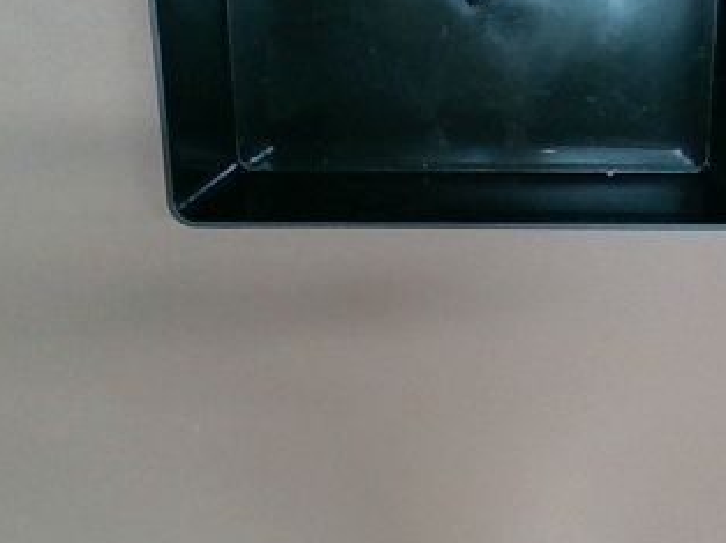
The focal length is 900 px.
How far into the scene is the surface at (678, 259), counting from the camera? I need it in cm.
56.6
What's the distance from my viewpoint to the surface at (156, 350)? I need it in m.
0.643
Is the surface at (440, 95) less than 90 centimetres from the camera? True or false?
true
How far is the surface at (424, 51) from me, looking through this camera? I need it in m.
0.553
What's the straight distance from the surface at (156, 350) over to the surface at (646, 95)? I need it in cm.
36.9
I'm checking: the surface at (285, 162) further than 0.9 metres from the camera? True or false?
false
